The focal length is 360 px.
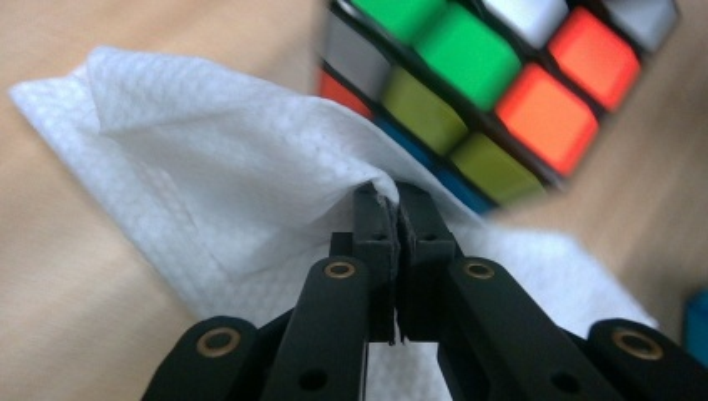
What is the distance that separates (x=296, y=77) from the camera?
0.118 meters

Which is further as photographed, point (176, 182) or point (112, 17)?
point (112, 17)

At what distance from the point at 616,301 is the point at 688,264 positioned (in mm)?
33

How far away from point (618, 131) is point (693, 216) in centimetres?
4.0

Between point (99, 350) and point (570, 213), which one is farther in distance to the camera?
point (570, 213)

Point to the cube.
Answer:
(501, 76)

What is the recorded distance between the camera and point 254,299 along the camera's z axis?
3.58 inches

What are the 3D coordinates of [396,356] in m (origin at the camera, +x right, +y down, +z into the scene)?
(0.012, 0.044, 0.102)

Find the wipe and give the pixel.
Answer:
[232, 201]

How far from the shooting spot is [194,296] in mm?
95

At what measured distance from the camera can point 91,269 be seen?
9.6 cm

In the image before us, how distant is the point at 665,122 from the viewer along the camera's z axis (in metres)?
0.139

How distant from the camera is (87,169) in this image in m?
0.102

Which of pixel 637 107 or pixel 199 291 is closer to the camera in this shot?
pixel 199 291

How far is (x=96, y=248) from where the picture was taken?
0.320 feet

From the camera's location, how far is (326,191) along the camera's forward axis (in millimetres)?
92

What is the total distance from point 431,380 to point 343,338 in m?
0.057

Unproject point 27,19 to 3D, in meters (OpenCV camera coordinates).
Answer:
(-0.098, -0.054, 0.108)

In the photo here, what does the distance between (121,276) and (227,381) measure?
66 mm
